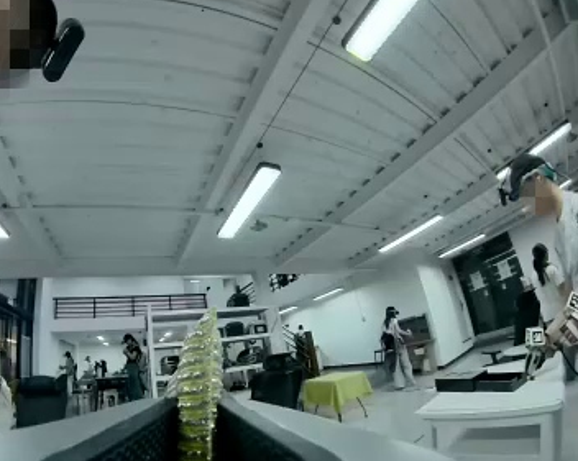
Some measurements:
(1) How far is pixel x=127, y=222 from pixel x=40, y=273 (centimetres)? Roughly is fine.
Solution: 186 centimetres
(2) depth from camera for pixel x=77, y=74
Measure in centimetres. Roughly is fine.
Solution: 114 centimetres
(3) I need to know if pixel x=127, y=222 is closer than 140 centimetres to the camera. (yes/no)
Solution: no
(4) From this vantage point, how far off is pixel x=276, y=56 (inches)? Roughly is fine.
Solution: 60 inches
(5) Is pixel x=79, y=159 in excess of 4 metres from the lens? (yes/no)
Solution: no
